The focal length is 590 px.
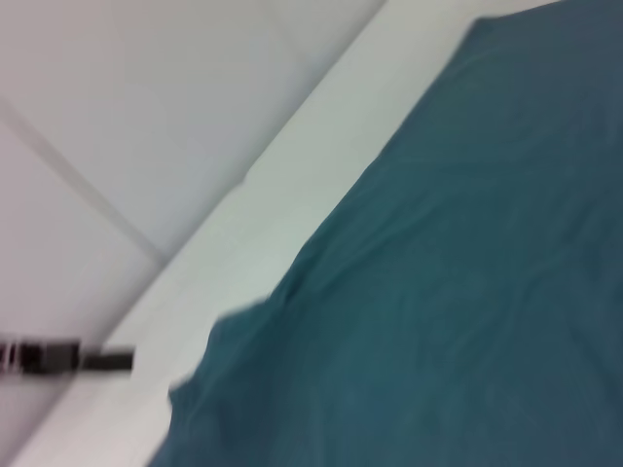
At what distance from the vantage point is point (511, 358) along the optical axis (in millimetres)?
373

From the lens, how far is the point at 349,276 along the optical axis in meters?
0.536

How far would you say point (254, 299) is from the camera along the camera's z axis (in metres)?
0.618

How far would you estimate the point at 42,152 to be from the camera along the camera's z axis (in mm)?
745

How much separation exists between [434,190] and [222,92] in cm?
43.5

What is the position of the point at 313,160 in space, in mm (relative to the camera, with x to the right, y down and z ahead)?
(-4, -98, 759)

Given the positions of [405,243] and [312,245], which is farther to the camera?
[312,245]

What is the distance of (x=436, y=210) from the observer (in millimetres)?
523

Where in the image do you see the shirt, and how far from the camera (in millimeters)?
(438,311), 439 millimeters

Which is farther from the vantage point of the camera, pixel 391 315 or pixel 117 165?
pixel 117 165

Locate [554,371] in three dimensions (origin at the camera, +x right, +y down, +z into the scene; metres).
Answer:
(0.139, 0.079, 0.349)

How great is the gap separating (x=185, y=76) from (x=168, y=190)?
0.161 meters

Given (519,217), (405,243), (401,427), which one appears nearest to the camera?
(401,427)

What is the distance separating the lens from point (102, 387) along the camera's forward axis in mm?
710

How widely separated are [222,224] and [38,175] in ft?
0.771

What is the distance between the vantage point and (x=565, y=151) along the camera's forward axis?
18.61 inches

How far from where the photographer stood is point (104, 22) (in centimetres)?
76.2

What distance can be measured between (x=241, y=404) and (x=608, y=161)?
13.71 inches
